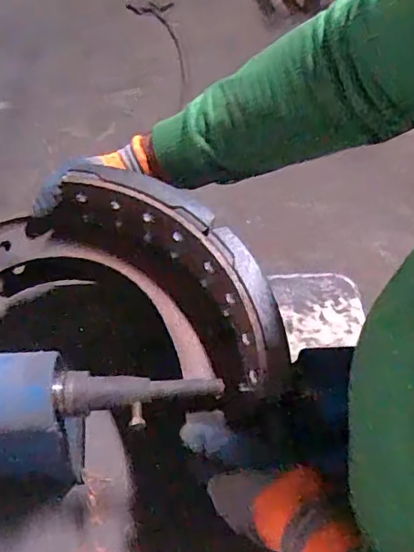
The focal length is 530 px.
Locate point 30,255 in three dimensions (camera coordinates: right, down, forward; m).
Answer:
(-0.187, -0.021, 0.542)

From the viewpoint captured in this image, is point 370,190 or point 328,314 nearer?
point 328,314

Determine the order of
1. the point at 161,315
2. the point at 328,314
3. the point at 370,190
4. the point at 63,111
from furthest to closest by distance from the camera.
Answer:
the point at 63,111 → the point at 370,190 → the point at 328,314 → the point at 161,315

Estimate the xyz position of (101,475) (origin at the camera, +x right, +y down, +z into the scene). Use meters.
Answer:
(-0.117, 0.221, 0.578)

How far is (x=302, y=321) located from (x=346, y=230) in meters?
0.784

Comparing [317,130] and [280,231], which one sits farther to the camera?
[280,231]

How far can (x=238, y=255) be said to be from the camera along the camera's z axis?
461 millimetres

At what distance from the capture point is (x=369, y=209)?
1.402 meters

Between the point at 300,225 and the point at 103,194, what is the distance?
98.1cm

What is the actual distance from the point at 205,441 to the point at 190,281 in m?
0.152

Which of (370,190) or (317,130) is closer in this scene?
(317,130)

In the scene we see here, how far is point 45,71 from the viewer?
1.940m

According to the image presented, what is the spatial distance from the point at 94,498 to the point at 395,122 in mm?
470

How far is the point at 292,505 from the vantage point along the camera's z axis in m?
0.419

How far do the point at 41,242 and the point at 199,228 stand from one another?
0.586 ft

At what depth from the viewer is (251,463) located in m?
0.436

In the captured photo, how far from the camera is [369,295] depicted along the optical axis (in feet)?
4.563

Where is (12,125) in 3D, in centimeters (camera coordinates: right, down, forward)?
(-71.5, -55.5, 185.9)

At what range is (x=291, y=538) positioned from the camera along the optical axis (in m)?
0.410

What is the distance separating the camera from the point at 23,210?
181.8 centimetres

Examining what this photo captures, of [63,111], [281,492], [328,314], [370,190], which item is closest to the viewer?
[281,492]

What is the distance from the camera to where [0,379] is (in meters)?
0.427

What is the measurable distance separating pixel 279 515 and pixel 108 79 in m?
1.940
